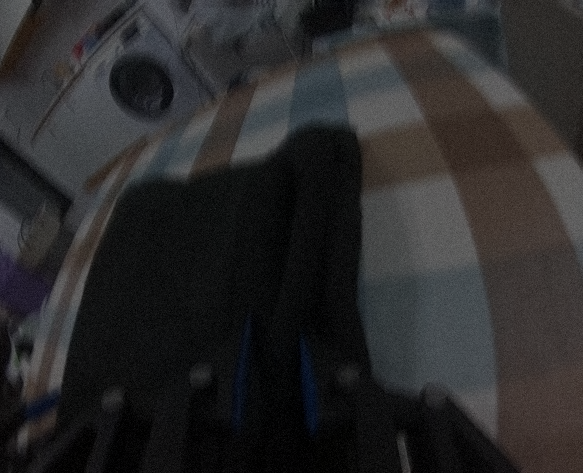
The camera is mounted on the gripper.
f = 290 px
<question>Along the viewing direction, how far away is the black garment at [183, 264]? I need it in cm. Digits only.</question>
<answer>20.1</answer>
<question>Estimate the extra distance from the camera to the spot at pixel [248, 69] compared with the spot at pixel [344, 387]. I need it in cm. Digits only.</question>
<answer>136.7</answer>
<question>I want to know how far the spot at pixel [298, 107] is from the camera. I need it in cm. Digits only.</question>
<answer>29.9</answer>
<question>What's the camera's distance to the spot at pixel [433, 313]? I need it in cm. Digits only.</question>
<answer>12.6</answer>
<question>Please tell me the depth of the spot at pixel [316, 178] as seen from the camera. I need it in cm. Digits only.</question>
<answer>16.0</answer>
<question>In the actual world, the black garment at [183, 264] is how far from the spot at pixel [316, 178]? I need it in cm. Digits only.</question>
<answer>11.6</answer>
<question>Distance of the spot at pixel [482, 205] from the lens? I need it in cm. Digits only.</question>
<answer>14.3</answer>
